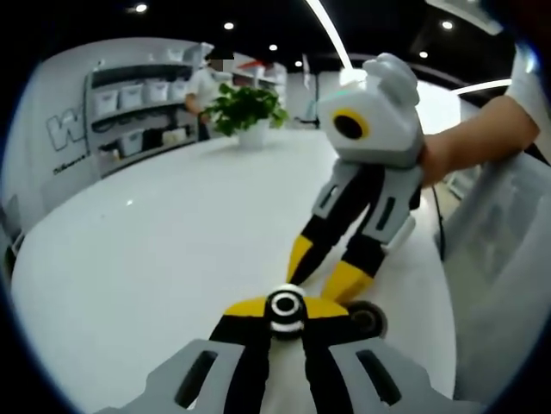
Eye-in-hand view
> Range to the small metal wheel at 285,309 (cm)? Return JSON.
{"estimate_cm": 11.5}
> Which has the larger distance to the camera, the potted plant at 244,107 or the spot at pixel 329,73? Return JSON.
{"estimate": "spot at pixel 329,73"}
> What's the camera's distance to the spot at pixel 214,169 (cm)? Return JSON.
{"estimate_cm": 49.3}
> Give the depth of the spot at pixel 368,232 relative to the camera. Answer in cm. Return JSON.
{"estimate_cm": 11.4}
